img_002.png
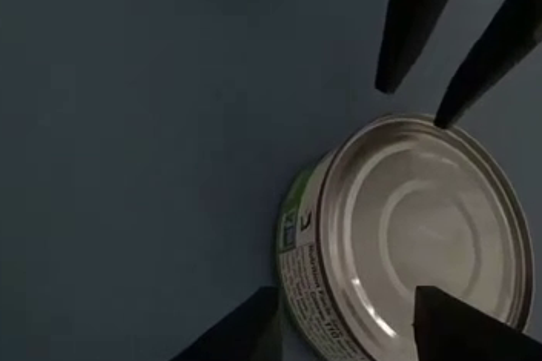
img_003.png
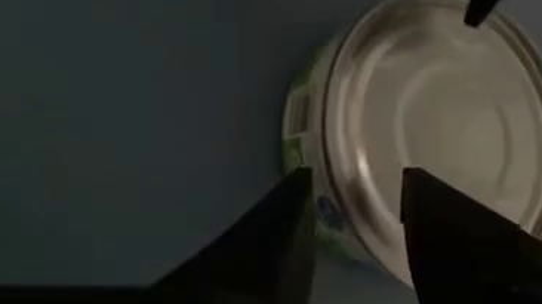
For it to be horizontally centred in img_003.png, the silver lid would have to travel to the left.
